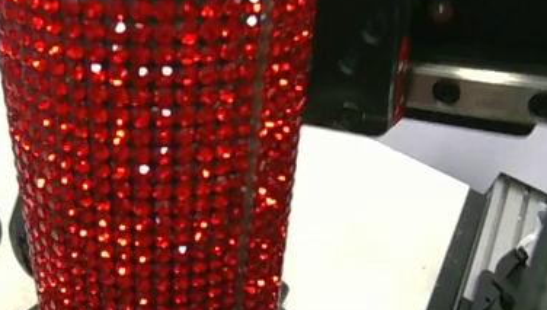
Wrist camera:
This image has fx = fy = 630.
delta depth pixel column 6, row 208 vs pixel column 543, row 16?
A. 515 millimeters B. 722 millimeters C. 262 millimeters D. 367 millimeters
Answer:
A. 515 millimeters
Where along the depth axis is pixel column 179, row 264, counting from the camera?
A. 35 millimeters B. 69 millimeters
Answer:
B. 69 millimeters
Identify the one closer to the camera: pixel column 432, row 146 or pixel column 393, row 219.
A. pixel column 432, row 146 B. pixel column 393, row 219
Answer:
B. pixel column 393, row 219
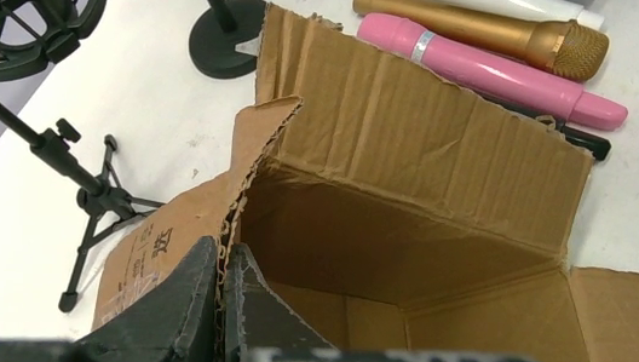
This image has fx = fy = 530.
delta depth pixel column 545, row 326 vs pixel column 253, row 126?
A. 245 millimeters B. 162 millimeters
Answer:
B. 162 millimeters
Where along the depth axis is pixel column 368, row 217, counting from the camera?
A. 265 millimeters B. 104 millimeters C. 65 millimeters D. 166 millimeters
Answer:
A. 265 millimeters
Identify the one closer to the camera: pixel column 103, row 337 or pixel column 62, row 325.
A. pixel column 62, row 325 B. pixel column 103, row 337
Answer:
B. pixel column 103, row 337
